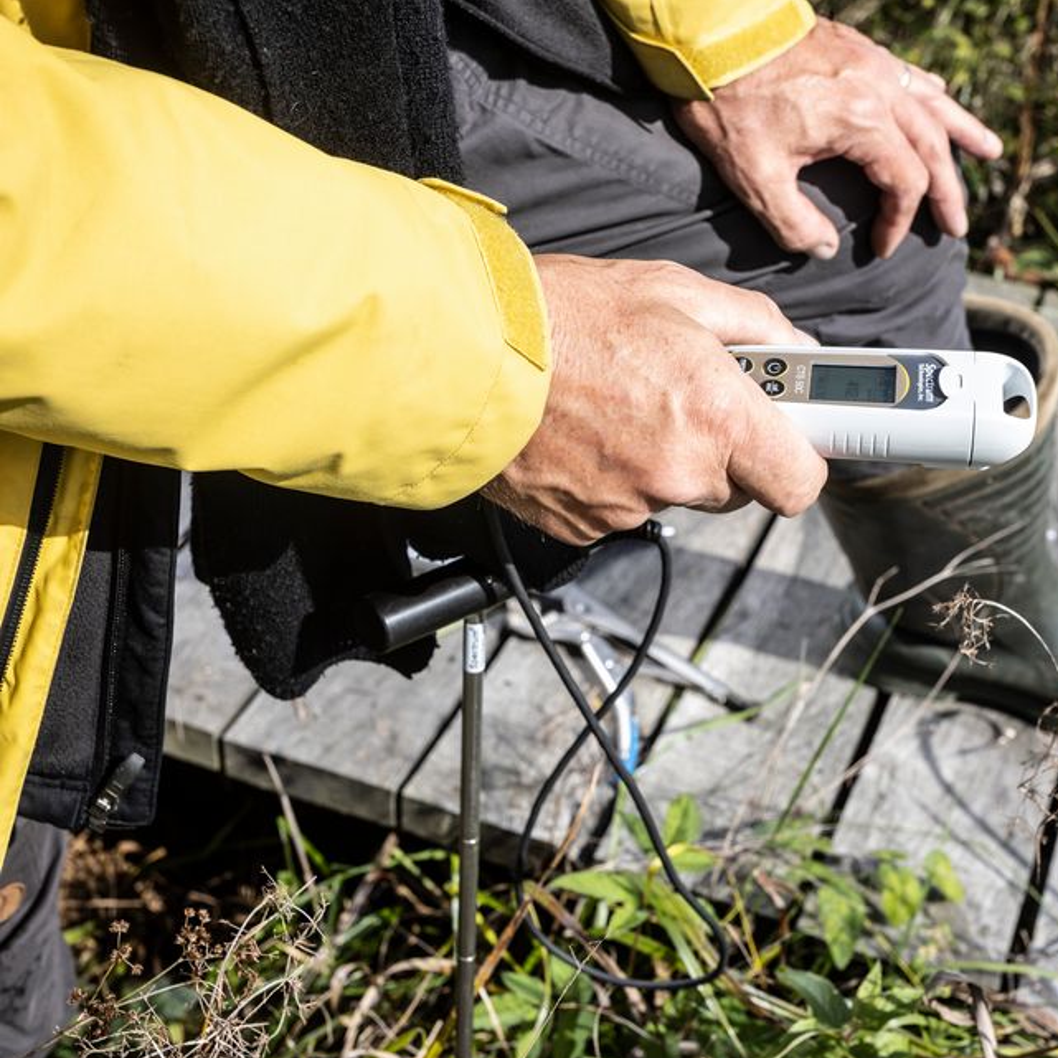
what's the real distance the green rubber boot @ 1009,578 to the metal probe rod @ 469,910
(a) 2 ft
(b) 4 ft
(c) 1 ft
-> a
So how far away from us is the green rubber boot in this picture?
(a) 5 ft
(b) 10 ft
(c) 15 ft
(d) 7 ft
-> a
